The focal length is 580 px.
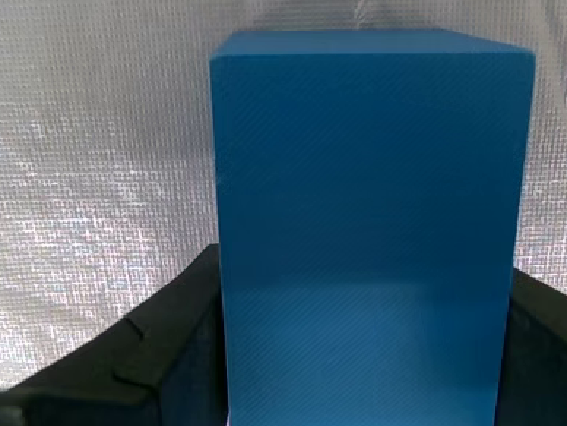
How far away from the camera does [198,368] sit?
0.073 metres

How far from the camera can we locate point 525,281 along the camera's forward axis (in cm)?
8.7

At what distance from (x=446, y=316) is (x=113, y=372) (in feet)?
0.148

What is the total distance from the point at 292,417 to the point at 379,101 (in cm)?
4.9

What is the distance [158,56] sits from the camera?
11.0 centimetres

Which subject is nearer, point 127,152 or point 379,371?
point 379,371

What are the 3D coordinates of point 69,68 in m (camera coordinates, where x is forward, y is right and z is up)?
(0.111, -0.042, 0.028)

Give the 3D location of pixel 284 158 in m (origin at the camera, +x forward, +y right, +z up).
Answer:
(0.073, 0.000, 0.007)

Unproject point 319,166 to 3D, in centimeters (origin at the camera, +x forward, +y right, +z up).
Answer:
(7.3, 0.5, 0.6)

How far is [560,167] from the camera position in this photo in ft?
0.381

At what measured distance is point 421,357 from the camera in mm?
83

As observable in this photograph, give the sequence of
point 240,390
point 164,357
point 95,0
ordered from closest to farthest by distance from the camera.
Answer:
point 164,357 < point 240,390 < point 95,0

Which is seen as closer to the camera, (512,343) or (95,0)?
(512,343)

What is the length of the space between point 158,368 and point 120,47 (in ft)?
0.228

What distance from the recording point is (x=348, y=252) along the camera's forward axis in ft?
0.254

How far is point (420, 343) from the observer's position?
82 mm

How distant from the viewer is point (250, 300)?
80 millimetres

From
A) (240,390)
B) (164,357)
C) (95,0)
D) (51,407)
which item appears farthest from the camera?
(95,0)

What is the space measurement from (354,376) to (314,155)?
0.034m

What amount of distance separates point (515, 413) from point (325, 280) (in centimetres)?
3.2

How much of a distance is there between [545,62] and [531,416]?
6.7 centimetres

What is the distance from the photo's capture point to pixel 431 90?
0.227 ft
